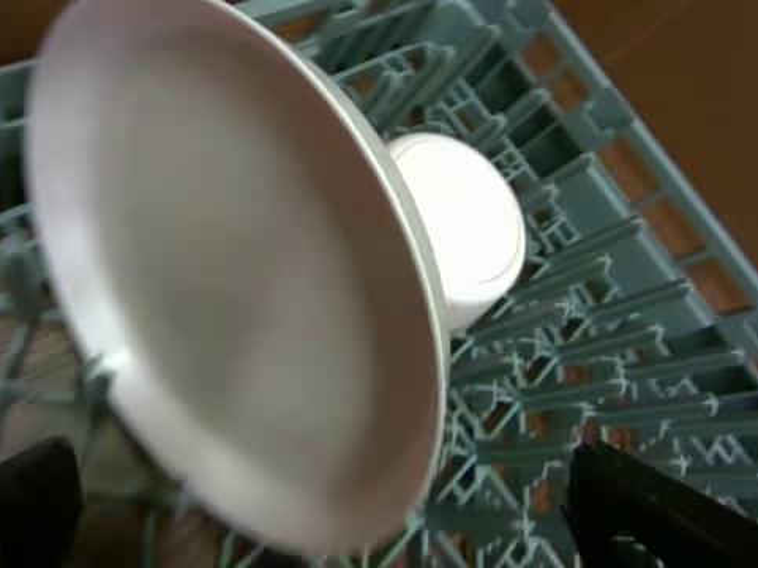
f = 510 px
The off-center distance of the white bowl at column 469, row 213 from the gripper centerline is 75 millimeters right.
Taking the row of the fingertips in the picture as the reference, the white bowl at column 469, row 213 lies above it.
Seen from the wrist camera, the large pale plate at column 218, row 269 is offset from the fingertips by 37 millimeters left.
